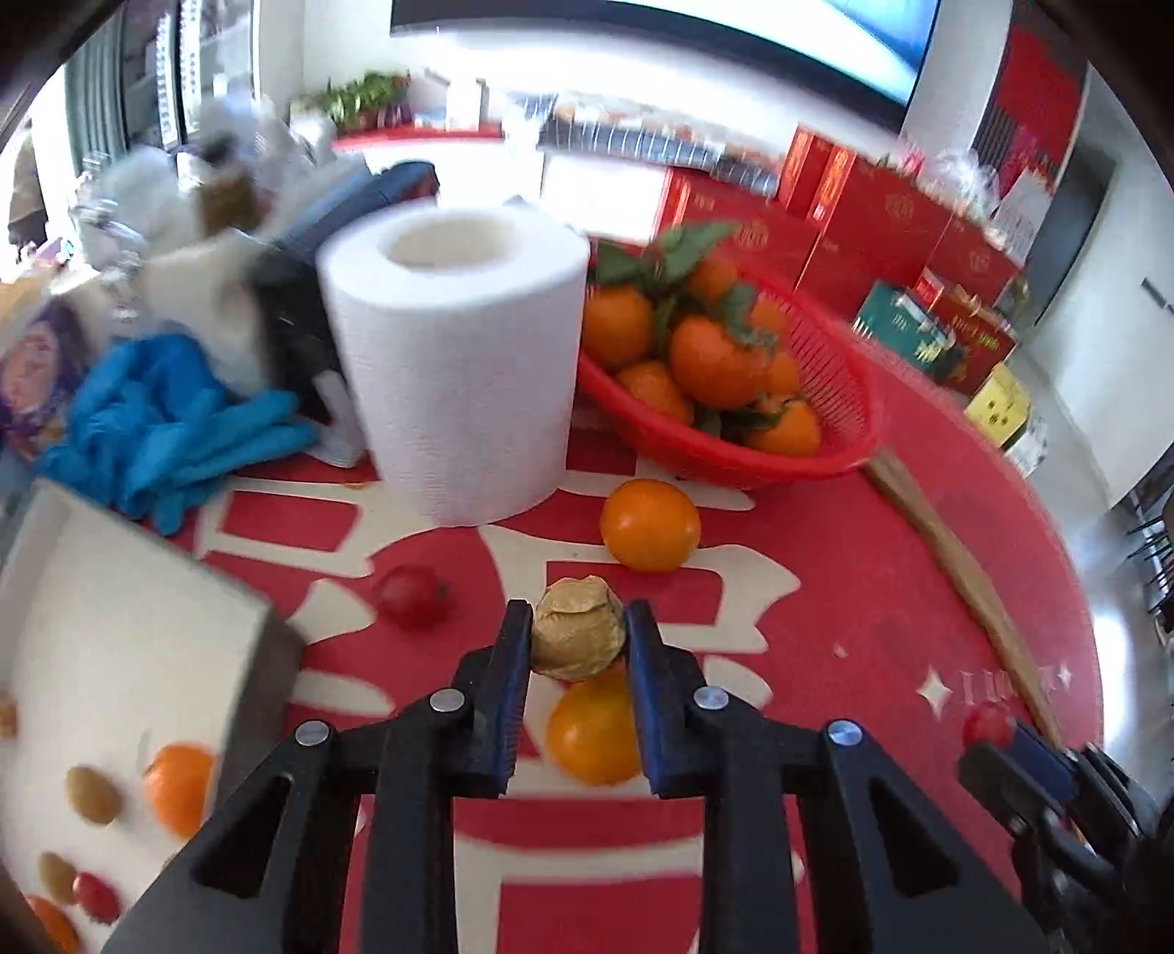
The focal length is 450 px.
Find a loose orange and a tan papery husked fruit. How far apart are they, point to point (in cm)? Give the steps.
Loose orange: at (593, 734), depth ≈ 10.8 cm
Tan papery husked fruit: at (578, 637), depth ≈ 11.1 cm
Difference in the image plane ≈ 2.8 cm
Depth difference = 11.1 - 10.8 = 0.3 cm
Total distance = √(difference in the image plane² + depth difference²) = √(2.8² + 0.3²) = 2.8 cm
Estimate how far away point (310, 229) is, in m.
0.14
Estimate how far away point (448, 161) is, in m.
1.12
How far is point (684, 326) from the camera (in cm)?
16.4
